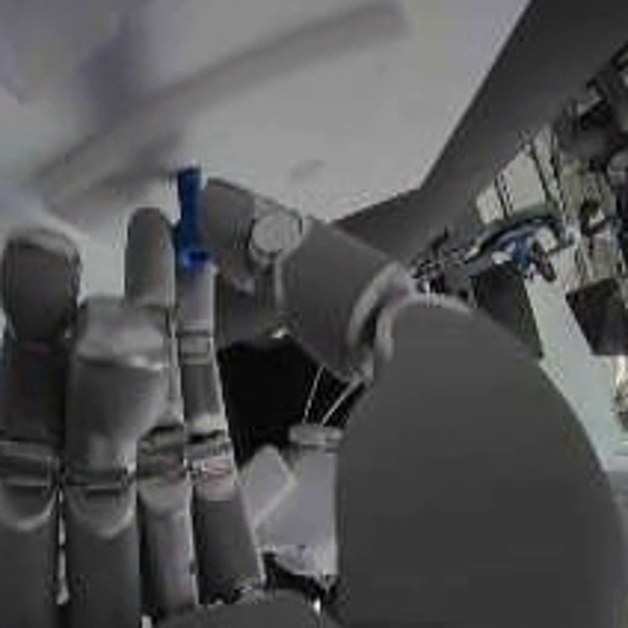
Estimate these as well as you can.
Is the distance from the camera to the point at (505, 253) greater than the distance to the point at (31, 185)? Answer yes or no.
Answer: Yes.
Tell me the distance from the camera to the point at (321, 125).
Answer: 14 centimetres.
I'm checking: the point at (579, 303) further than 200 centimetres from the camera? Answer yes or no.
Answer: Yes.
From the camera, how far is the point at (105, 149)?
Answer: 10 centimetres.
